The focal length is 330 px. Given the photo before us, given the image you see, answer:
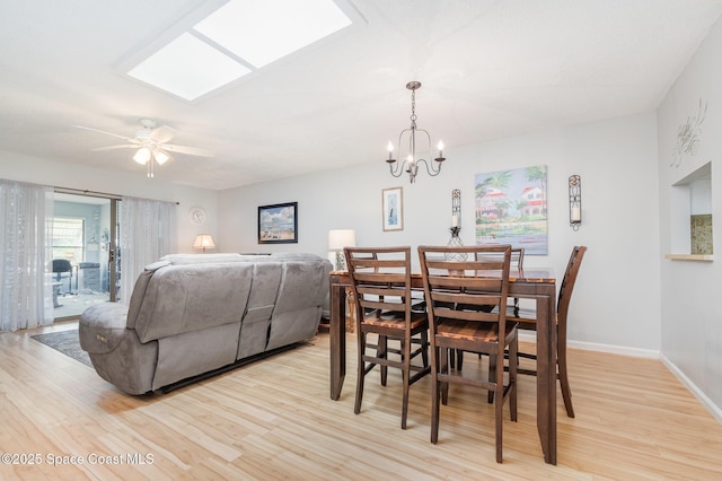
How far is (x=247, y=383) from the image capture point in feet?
8.39

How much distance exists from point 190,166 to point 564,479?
17.8ft

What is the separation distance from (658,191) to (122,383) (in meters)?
4.69

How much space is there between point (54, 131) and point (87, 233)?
2.25 metres

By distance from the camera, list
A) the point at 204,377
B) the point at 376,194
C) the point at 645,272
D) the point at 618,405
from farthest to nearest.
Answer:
the point at 376,194 → the point at 645,272 → the point at 204,377 → the point at 618,405

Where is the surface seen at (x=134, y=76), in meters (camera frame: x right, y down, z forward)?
(-1.65, -1.20, 2.43)

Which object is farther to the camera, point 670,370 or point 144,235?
point 144,235

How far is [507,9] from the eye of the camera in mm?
1773

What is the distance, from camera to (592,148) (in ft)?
11.2

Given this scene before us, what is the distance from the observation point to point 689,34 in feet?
6.53

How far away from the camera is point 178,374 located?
239 centimetres

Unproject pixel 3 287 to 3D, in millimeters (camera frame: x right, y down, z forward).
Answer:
(-4513, 592, 4211)

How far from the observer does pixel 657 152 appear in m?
3.12

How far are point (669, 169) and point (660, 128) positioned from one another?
499mm

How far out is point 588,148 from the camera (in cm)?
342

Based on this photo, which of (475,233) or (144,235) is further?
(144,235)

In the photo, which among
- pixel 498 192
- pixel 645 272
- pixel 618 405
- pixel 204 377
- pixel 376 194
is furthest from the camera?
pixel 376 194

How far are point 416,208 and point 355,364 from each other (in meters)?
2.29

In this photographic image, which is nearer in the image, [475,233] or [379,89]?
[379,89]

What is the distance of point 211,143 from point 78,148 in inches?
69.4

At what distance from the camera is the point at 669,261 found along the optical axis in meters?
2.81

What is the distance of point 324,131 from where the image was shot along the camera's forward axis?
143 inches

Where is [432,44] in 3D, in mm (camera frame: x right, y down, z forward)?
(444, -1214, 2066)
